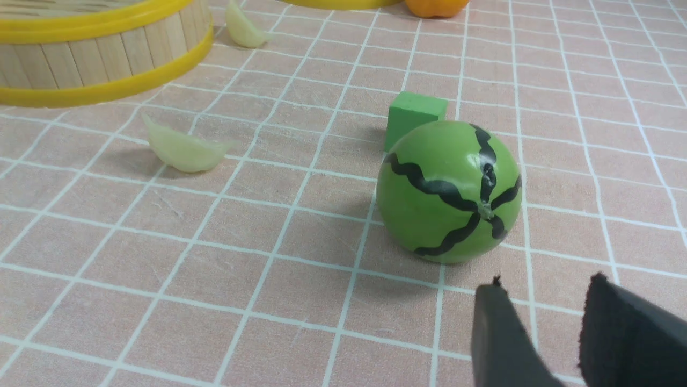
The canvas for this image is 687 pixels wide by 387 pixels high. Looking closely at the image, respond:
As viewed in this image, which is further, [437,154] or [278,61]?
[278,61]

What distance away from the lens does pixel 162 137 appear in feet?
0.988

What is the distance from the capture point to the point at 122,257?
0.248 m

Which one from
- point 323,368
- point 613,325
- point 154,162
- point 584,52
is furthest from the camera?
point 584,52

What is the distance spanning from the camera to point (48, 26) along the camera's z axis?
31.2 cm

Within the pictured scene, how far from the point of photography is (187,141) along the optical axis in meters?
0.302

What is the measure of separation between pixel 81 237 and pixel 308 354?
140 mm

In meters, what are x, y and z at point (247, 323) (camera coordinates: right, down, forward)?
(-0.043, 0.056, 0.220)

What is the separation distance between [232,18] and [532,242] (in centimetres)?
31.2

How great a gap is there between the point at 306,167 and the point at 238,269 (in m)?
0.087

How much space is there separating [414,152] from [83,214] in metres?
0.186

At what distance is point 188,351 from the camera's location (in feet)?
0.689

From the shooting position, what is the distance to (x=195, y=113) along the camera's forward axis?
0.345 m

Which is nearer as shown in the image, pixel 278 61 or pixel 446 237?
pixel 446 237

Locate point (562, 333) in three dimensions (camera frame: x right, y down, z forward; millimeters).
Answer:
(99, 60, 219)

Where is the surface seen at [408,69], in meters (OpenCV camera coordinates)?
(0.054, -0.107, 0.399)

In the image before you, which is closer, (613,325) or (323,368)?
(613,325)

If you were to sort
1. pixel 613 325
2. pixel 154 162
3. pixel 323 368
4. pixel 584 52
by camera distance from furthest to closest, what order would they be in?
pixel 584 52 → pixel 154 162 → pixel 323 368 → pixel 613 325

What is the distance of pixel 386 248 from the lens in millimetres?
255

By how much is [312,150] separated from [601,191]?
0.177 meters

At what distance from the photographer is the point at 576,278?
243 millimetres

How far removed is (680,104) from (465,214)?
10.54 inches

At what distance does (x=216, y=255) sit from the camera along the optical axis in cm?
25.0
